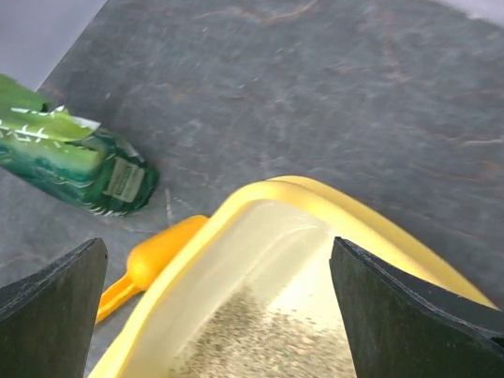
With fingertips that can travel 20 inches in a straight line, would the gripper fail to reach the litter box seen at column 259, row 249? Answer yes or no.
no
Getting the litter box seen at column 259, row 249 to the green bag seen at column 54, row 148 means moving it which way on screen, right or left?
left
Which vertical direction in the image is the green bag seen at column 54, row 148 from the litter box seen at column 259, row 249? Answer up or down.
up
